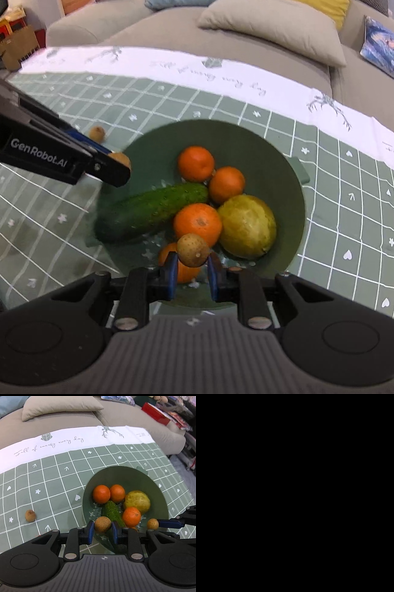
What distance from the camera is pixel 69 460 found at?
0.329 metres

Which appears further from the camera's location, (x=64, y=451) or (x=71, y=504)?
(x=64, y=451)

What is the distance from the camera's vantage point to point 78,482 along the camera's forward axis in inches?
11.77

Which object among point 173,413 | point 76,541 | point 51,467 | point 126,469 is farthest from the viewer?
point 173,413

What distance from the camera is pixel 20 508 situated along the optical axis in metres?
0.233

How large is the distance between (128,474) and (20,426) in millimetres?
554

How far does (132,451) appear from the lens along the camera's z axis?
0.411 metres

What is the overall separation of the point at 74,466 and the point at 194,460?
167.9 cm

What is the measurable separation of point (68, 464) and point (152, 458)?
338 millimetres

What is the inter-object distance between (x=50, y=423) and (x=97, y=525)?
0.500 m

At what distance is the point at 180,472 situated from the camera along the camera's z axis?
1099 mm

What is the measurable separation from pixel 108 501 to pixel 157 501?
12.2 cm

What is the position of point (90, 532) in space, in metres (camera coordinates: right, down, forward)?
(-0.008, 0.040, 0.113)

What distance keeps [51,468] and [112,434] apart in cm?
30.5

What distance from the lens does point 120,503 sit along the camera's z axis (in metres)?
0.275

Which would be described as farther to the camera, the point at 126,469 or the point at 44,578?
the point at 126,469

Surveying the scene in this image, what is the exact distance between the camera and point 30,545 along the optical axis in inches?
2.43

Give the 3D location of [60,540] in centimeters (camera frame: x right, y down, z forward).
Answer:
(-3.5, 4.2, 9.3)

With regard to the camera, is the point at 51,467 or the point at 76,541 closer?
the point at 76,541

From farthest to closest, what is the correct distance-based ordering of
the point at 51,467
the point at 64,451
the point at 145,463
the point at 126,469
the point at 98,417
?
1. the point at 98,417
2. the point at 145,463
3. the point at 64,451
4. the point at 51,467
5. the point at 126,469

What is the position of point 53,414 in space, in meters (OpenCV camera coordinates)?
(-0.237, -0.410, 0.441)

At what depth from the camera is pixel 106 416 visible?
1.768 ft

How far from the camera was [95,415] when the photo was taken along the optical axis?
0.561 meters
